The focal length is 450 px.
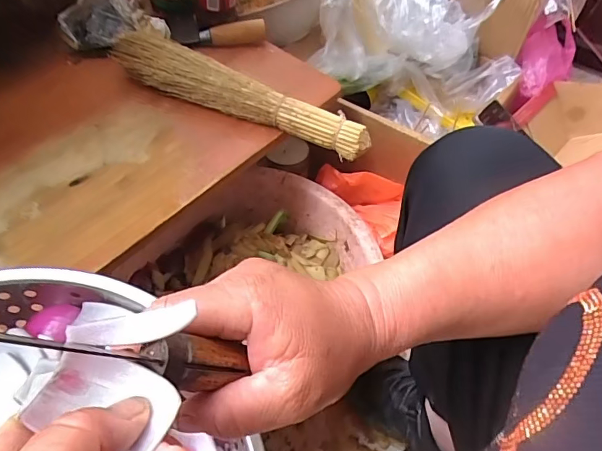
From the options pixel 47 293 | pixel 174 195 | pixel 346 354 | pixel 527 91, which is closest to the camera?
pixel 346 354

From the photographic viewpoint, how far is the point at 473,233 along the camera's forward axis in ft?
0.918

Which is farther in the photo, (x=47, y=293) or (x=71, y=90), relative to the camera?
(x=71, y=90)

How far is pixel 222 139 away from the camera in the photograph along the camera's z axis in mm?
591

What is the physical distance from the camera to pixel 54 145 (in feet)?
1.787

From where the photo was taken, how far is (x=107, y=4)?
2.100ft

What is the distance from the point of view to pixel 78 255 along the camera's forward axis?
0.466 m

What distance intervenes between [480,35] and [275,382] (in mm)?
850

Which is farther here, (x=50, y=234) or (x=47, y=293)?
(x=50, y=234)

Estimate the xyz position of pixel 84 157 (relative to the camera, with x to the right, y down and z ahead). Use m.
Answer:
(-0.256, -0.080, 0.534)

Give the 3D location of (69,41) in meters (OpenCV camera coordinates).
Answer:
(-0.327, -0.261, 0.640)

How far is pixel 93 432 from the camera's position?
0.497ft

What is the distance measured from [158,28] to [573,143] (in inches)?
30.05

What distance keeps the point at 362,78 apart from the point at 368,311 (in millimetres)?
629

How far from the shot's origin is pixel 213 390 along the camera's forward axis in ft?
0.691

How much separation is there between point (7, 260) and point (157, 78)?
288 millimetres

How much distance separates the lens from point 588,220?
265mm

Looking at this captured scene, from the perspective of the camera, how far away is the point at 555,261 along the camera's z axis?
261 millimetres

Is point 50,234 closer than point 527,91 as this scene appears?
Yes

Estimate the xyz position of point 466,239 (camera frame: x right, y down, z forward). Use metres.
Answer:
(0.101, 0.008, 0.275)

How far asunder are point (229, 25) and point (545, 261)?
58.8 centimetres

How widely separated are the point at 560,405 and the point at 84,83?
64.9 cm

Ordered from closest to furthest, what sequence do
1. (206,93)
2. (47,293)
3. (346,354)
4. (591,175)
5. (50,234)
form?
(346,354) < (591,175) < (47,293) < (50,234) < (206,93)
